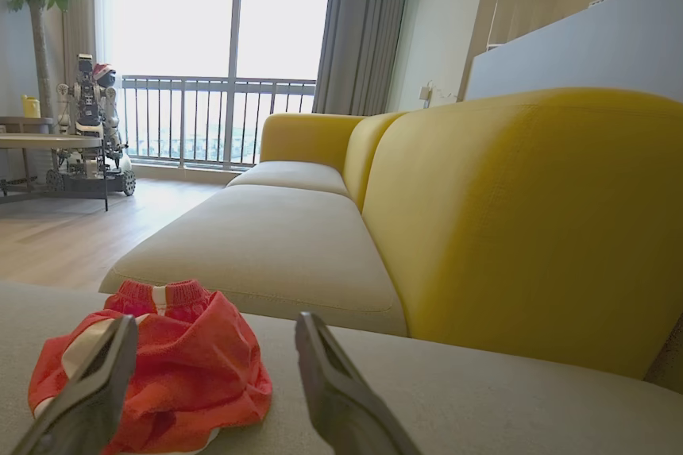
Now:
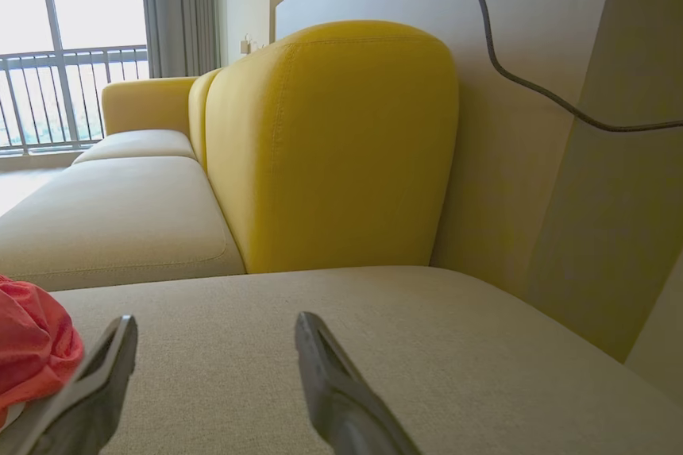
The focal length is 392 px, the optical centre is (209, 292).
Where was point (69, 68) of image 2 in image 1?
[237, 95]
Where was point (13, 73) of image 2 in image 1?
[188, 94]
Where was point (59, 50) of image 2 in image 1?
[233, 78]
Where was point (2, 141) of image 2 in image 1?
[163, 153]
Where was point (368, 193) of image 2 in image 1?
[592, 282]
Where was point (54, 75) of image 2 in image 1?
[222, 99]
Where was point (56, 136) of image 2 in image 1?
[211, 155]
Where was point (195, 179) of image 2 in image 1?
[355, 221]
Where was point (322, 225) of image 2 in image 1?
[523, 305]
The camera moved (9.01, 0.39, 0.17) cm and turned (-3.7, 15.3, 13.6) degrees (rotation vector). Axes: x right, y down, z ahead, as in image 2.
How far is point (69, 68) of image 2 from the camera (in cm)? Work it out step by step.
Same point in image 1: (237, 95)
Lens distortion: small
With the camera's turn undone = (237, 95) rotated by (3.7, -15.3, -13.6) degrees = (77, 67)
Shift in x = 77 − 69 = 8 px, too small to triangulate
Estimated depth ≈ 356.8 cm
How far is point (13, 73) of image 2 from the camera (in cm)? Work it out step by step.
Same point in image 1: (188, 94)
Lens distortion: small
With the camera's turn undone = (188, 94) rotated by (3.7, -15.3, -13.6) degrees = (21, 71)
Shift in x = 21 − 13 = 8 px, too small to triangulate
Estimated depth ≈ 353.9 cm
